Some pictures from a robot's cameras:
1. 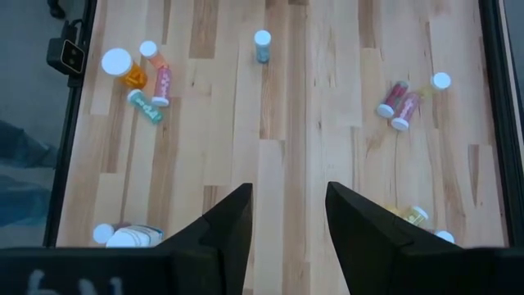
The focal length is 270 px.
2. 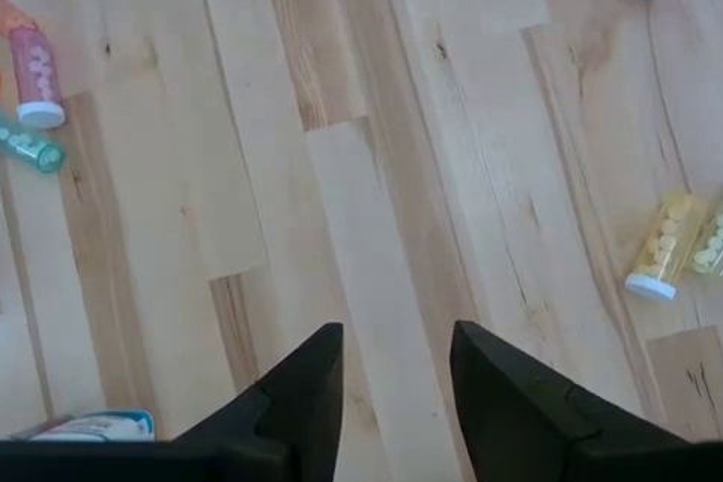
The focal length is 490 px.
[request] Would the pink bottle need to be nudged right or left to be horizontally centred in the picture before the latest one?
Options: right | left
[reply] left
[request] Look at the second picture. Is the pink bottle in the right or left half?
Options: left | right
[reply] left
